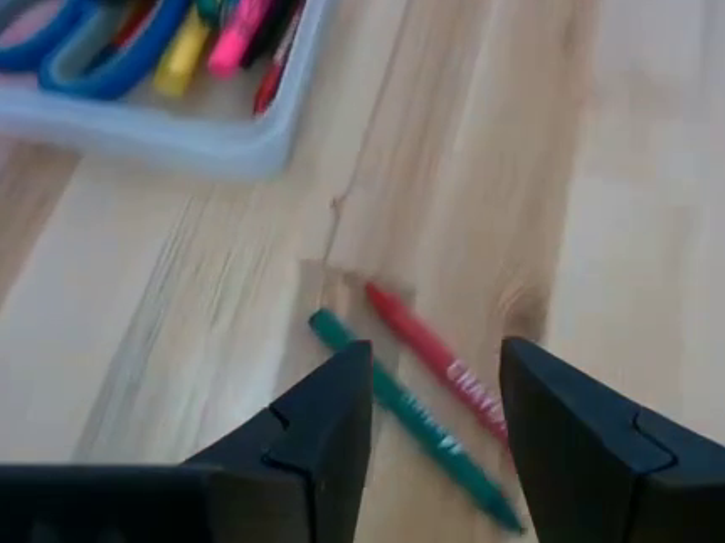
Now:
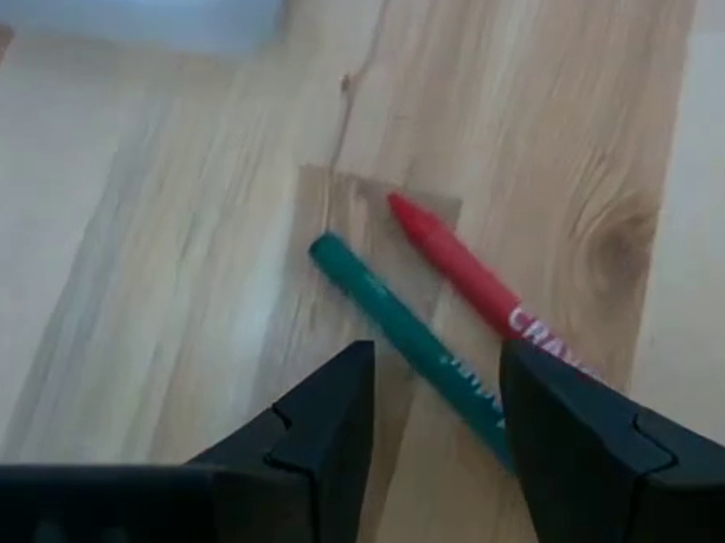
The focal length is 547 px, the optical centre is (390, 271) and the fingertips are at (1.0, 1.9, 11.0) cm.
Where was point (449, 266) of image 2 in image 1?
[409, 334]
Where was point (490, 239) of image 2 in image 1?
[437, 316]
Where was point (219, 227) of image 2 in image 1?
[240, 304]
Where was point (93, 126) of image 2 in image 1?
[143, 230]
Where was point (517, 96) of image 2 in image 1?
[455, 216]
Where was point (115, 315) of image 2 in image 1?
[158, 372]
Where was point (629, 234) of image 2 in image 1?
[532, 314]
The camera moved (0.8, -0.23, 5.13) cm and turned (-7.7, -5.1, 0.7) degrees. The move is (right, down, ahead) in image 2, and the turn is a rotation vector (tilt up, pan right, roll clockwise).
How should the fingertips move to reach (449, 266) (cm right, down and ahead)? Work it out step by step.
Same point in image 1: (409, 334)
Lens distortion: small
With the camera's turn undone = (409, 334) rotated by (7.7, 5.1, -0.7) degrees = (458, 260)
Parallax in x = 458 − 449 = 9 px, too small to triangulate
Depth by eye ≈ 12.3 cm
Right of the camera = (x − centre x) × depth / focal length = (449 − 390) × 12.3 / 547 = 1.3 cm
Down from the camera = (y − centre y) × depth / focal length = (266 − 271) × 12.3 / 547 = -0.1 cm
Offset = (right, down, depth) − fingertips = (1.3, -0.1, 12.3) − (1.0, 1.9, 11.0) = (0.3, -2.0, 1.3) cm
Between the fingers? no
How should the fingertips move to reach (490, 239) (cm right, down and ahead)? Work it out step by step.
Same point in image 1: (437, 316)
Lens distortion: small
With the camera's turn undone = (437, 316) rotated by (7.7, 5.1, -0.7) degrees = (487, 242)
Parallax in x = 487 − 490 = -3 px, too small to triangulate
Depth by eye ≈ 12.6 cm
Right of the camera = (x − centre x) × depth / focal length = (490 − 390) × 12.6 / 547 = 2.3 cm
Down from the camera = (y − centre y) × depth / focal length = (239 − 271) × 12.6 / 547 = -0.7 cm
Offset = (right, down, depth) − fingertips = (2.3, -0.7, 12.6) − (1.0, 1.9, 11.0) = (1.3, -2.6, 1.6) cm
Between the fingers? no
